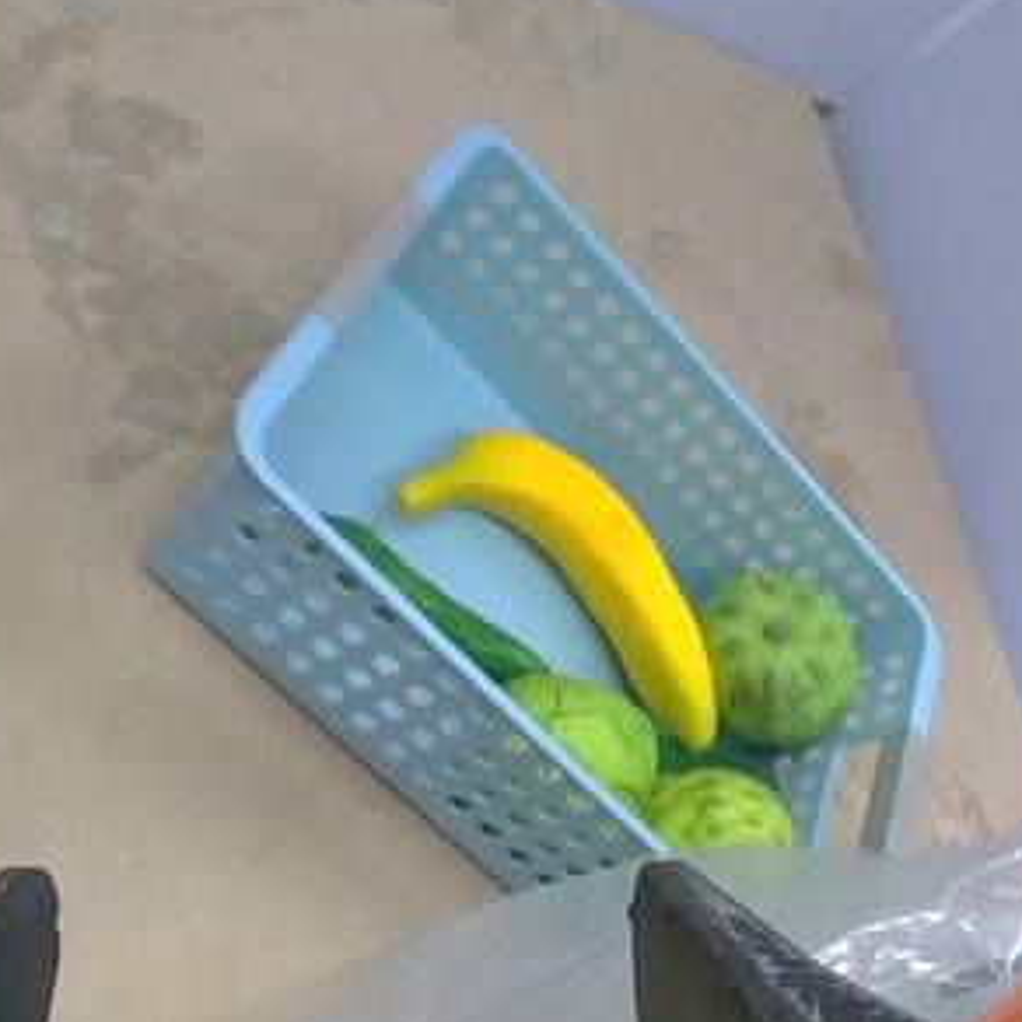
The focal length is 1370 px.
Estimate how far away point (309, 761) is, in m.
0.462
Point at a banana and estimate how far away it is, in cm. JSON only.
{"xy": [593, 554], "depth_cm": 54.2}
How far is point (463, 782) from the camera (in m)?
0.451
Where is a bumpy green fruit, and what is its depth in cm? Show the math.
Location: (785, 652)
Opposite edges: (765, 567), (804, 748)
Size in the image = sqrt((804 - 765)^2 + (748 - 567)^2) = 185 px
Physical size: about 7.7 cm
Depth = focal length * physical size / size in the image = 1370 * 7.7 / 185 = 57.0 cm
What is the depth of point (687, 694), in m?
0.542
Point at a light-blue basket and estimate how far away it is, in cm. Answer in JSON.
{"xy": [400, 722], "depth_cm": 44.2}
